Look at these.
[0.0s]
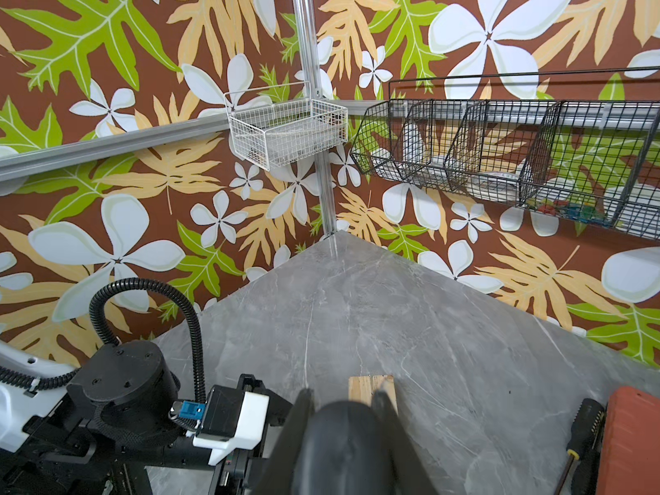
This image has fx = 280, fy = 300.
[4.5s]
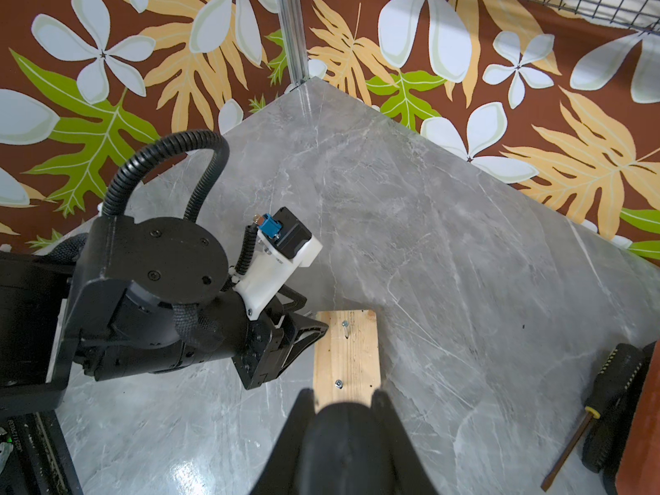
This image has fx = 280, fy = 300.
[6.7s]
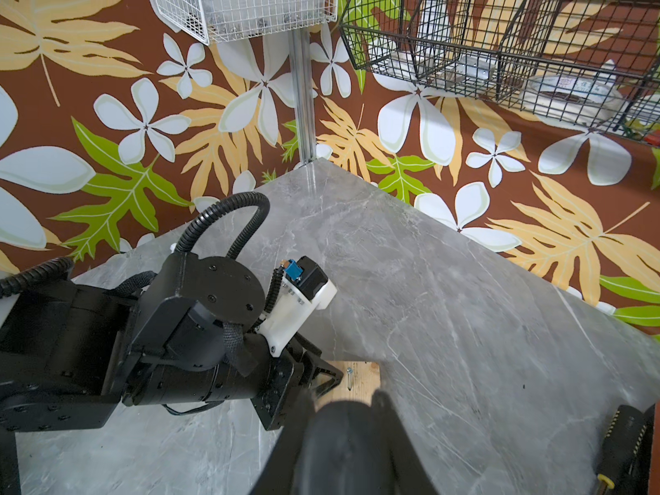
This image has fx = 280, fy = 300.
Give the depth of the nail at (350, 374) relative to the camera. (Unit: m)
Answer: 0.345
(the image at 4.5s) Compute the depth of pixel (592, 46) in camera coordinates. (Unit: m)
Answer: 0.322
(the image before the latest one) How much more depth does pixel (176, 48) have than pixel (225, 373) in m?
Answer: 0.144
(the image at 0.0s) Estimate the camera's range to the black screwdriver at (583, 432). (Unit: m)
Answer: 0.390
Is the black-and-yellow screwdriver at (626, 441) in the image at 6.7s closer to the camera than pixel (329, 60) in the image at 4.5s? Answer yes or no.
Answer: yes
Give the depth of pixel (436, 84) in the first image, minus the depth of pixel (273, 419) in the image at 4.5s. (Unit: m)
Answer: 0.226
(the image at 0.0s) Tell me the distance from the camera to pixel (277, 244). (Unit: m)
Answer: 0.912
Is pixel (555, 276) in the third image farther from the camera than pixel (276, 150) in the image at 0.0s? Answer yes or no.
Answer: no
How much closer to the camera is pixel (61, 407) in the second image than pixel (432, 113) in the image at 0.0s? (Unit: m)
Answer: 0.197
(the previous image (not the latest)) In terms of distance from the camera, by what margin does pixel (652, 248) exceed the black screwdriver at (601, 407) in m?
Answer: 0.102
